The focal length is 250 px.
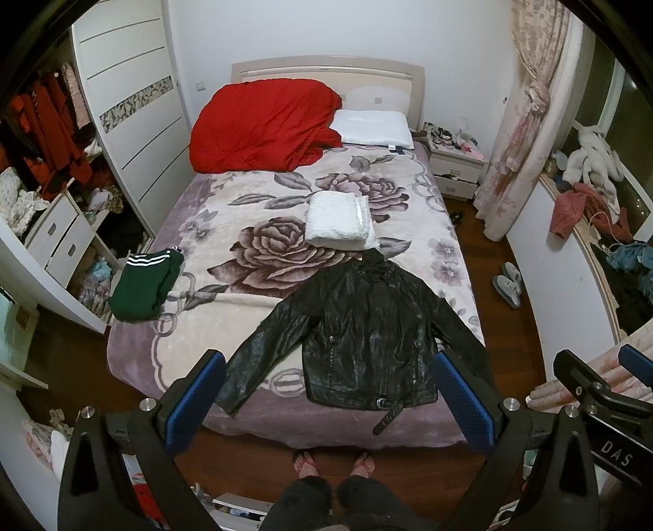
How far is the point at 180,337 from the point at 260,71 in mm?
1748

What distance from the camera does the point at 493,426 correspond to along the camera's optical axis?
2.35 inches

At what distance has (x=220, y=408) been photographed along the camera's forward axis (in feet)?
1.969

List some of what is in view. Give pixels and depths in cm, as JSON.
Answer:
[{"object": "bed", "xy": [253, 412], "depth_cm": 59.8}, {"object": "black leather jacket", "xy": [367, 335], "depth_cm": 70.0}, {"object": "folded white garment", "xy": [340, 222], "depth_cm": 87.3}, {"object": "red quilt", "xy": [260, 127], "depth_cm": 116.9}]

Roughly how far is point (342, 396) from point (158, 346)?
0.626 meters

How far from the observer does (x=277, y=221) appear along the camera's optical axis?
3.291 ft

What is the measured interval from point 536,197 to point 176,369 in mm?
2012

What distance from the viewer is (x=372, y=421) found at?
0.583 m

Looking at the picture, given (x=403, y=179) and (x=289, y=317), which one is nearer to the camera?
(x=289, y=317)

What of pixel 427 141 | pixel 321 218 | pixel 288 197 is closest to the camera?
pixel 321 218

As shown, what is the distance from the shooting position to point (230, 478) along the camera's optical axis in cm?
77.4

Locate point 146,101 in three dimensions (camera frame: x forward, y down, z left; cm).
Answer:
(105.0, -119.9, 125.0)

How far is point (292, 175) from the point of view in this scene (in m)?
1.204

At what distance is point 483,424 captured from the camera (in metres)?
0.064

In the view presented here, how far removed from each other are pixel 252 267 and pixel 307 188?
1.657ft

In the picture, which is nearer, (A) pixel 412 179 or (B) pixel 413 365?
(B) pixel 413 365

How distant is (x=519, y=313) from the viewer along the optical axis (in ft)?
3.988

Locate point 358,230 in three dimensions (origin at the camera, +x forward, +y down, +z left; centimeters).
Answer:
(85.3, -15.7, -10.6)
